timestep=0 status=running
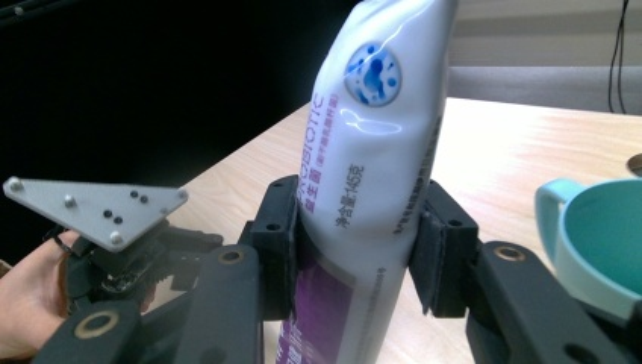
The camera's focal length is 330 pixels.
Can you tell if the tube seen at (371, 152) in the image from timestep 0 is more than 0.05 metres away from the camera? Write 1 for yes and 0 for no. 1
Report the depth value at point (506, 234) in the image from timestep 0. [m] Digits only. 0.299
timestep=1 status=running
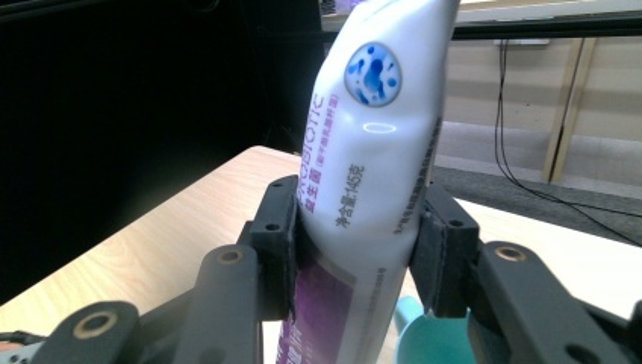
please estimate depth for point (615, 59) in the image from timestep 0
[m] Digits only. 1.152
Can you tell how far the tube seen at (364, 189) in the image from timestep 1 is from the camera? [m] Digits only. 0.075
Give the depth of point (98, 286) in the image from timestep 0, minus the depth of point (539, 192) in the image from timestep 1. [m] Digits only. -1.200
